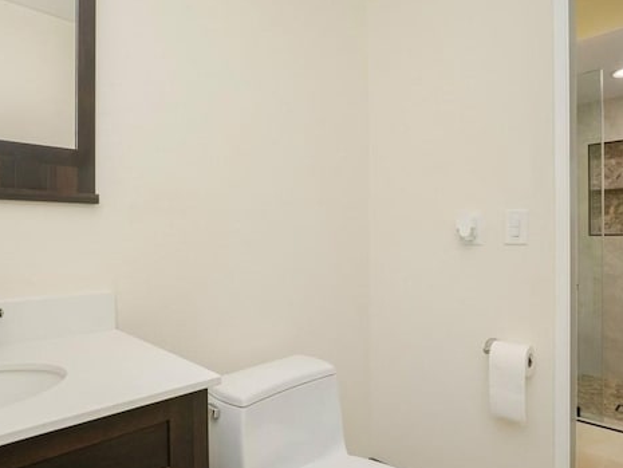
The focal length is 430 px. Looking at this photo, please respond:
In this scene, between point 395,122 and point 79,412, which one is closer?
point 79,412

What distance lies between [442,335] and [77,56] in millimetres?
1642

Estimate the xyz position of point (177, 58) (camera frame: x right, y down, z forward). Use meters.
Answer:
(-0.43, -0.56, 1.38)

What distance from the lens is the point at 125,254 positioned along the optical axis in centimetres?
125

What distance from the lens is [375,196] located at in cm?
205

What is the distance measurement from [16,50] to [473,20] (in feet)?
5.22

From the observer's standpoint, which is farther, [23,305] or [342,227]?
[342,227]

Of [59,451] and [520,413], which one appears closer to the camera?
[59,451]

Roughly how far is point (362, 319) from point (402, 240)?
16.3 inches

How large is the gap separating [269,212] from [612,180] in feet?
9.63

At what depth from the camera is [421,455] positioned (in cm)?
192

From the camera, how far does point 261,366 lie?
1425 mm

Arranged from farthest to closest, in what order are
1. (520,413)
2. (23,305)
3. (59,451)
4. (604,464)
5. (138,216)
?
(604,464)
(520,413)
(138,216)
(23,305)
(59,451)

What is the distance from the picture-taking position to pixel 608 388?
3184 millimetres

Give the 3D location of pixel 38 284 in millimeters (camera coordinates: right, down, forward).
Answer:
(-709, 132, 1094)

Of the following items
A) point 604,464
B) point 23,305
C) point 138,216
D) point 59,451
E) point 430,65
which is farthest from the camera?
point 604,464

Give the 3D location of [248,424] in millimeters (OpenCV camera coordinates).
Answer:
(-177, 531, 1196)

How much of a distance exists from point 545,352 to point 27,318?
65.0 inches

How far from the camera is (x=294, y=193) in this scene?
67.9 inches

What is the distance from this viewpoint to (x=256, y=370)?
1.38 metres

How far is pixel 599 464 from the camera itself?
2212 mm

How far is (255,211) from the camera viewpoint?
1587mm

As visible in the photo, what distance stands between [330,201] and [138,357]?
1.12m
